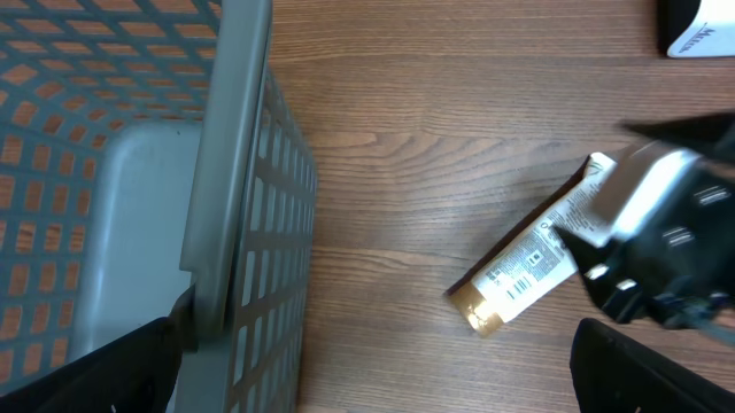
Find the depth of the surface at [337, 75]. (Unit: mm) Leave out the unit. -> 404
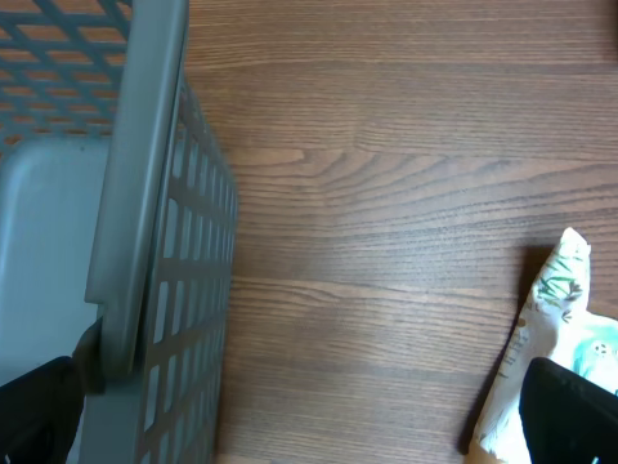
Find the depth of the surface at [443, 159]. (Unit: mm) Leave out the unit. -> 384
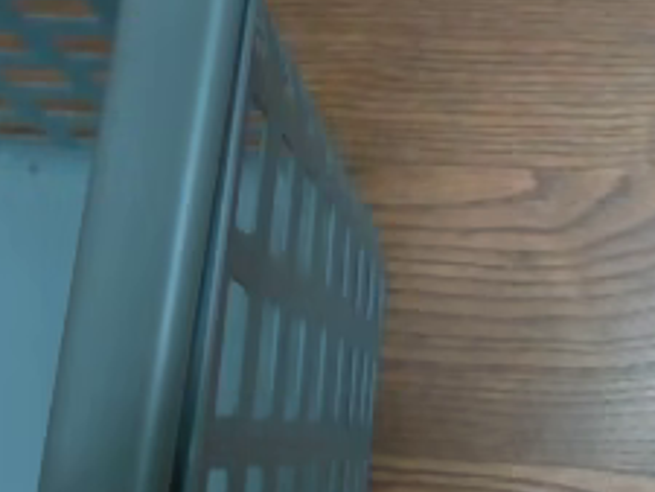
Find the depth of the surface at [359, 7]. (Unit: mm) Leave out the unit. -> 428
